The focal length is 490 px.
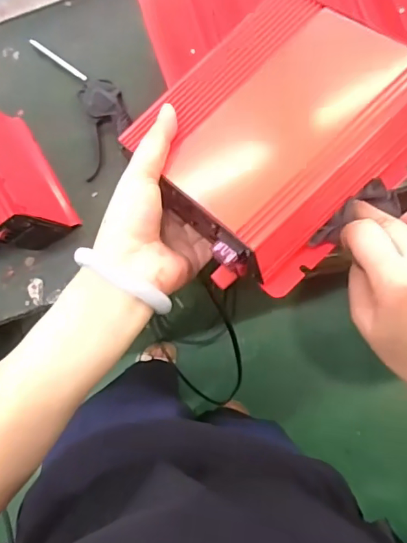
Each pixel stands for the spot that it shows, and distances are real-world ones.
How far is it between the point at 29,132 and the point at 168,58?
0.22 meters

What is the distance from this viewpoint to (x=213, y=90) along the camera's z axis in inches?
14.93

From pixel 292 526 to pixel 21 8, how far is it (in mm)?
703

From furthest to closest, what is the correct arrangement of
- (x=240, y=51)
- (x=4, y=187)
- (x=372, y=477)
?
(x=372, y=477) > (x=4, y=187) > (x=240, y=51)

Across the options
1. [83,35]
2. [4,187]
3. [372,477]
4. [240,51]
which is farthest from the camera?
[372,477]

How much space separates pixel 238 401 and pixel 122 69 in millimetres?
909

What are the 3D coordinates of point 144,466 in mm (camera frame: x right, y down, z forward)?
(-44, 141, 342)

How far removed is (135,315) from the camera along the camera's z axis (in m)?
0.32

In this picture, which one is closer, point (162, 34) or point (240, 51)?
point (240, 51)

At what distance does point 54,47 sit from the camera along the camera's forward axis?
25.92 inches

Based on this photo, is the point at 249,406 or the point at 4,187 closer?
the point at 4,187

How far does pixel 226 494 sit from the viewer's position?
0.976 ft

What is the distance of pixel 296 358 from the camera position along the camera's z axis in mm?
1322

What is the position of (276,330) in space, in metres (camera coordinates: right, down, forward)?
(0.183, 0.159, 1.310)

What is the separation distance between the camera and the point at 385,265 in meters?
0.31

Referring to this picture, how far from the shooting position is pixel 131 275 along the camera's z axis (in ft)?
1.03

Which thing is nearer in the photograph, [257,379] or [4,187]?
[4,187]

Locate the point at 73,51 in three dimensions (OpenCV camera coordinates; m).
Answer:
(-0.176, -0.290, 0.658)

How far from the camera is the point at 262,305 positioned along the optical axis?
1.29 metres

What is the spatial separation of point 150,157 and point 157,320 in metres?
1.01

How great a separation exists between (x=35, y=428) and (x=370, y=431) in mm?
1175

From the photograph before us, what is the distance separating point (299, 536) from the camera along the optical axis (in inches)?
10.24

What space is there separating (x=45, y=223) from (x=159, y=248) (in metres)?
0.28
